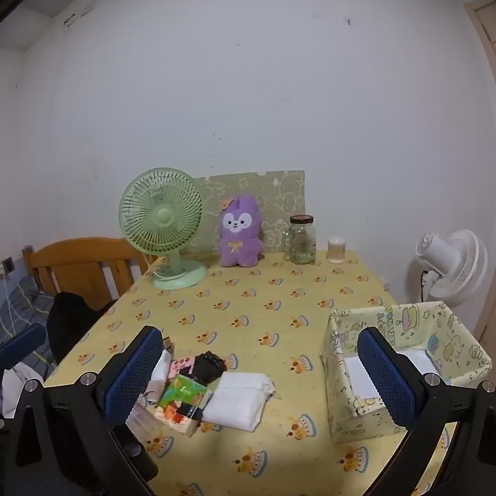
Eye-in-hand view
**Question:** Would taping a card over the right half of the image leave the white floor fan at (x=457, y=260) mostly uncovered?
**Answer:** no

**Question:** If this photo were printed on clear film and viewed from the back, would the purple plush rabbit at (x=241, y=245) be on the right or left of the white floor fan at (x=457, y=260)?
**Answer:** right

